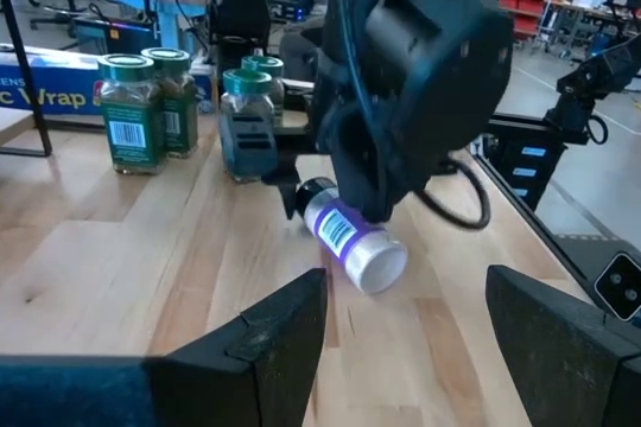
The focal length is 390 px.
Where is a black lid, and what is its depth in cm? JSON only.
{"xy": [313, 185], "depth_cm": 32.6}
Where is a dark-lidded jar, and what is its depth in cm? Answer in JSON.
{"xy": [266, 64], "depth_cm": 41.0}
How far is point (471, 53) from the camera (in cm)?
17.0
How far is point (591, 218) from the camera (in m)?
2.134
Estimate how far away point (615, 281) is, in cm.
31.5
